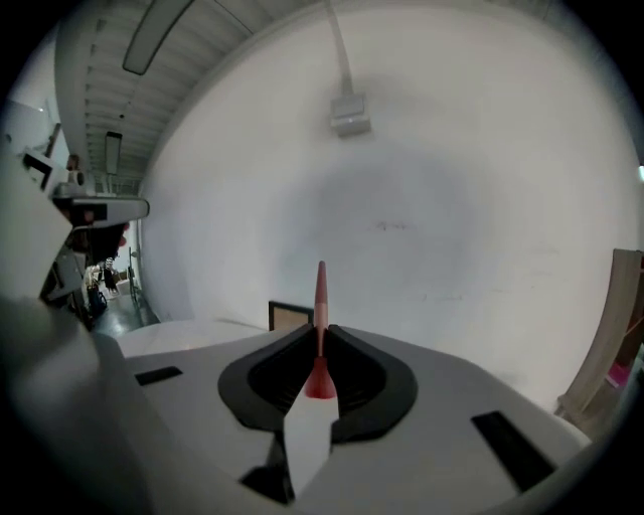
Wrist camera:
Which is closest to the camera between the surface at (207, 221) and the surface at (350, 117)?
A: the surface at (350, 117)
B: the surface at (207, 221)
A
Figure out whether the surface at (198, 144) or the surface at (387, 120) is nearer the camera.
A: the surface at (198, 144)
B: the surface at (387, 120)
B
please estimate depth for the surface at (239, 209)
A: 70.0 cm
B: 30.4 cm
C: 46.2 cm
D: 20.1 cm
C
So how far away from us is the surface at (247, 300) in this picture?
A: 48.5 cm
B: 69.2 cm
A
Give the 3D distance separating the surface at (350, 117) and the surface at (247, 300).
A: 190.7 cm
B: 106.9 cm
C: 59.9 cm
C
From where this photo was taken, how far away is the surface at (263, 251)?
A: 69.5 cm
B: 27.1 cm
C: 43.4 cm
C
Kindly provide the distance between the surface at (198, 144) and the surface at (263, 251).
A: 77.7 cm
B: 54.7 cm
A
